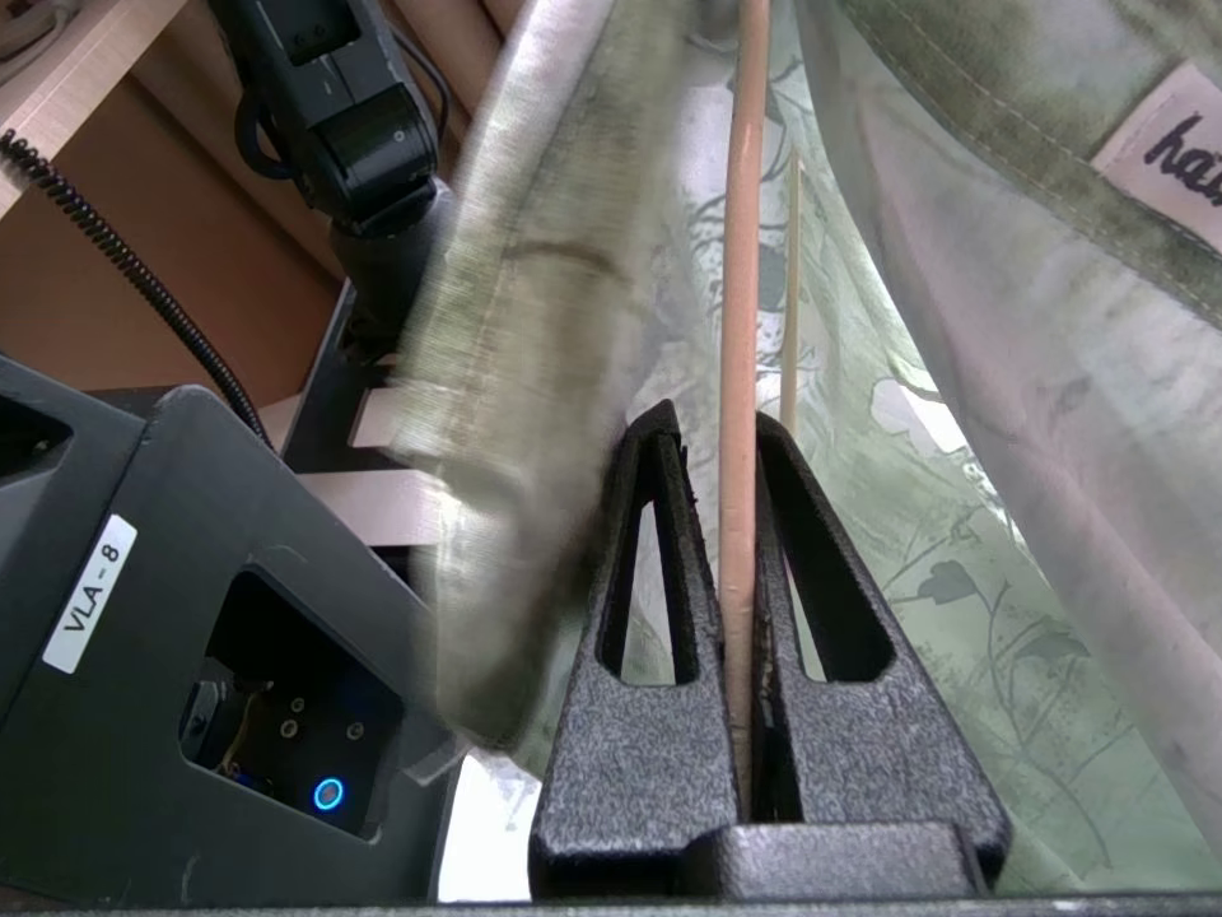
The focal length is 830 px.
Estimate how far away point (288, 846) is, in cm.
28.7
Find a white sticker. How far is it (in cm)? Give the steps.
Location: (89, 591)
Edges: (56, 667), (126, 521)
Span in the image = sqrt((126 - 56)^2 + (667 - 521)^2) = 162 px
Real span: about 4.1 cm
Depth = focal length * real span / span in the image = 830 * 4.1 / 162 = 21.0 cm
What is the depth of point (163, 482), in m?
0.237
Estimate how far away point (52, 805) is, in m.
0.198
